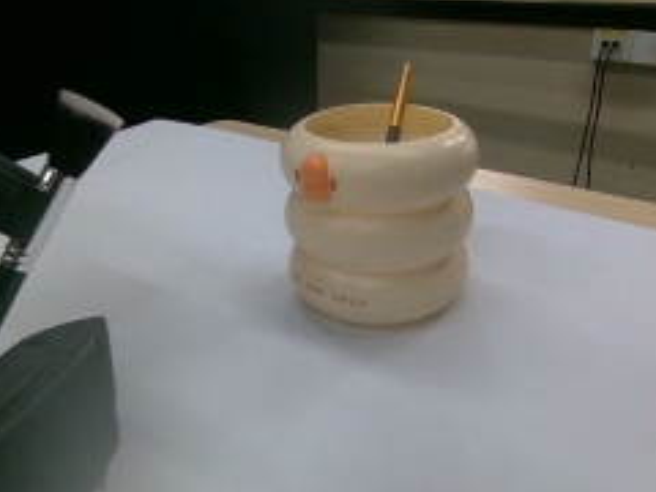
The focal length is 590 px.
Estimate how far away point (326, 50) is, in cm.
179.5
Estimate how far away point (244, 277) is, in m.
0.375
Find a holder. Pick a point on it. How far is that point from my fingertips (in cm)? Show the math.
Where the fingertips would meet: pixel (384, 344), depth ≈ 11.2 cm
Holder: pixel (381, 225), depth ≈ 28.7 cm
Forward = object depth - fingertip depth = 28.7 - 11.2 = 17.5 cm
Right of the fingertips ≈ 1.3 cm
Down from the fingertips ≈ -4.5 cm
Distance = sqrt(forward^2 + right^2 + down^2) = sqrt(17.5^2 + 1.3^2 + (-4.5)^2) = 18.1 cm
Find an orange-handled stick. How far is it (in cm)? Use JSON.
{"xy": [397, 102], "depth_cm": 33.4}
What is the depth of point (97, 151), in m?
0.245
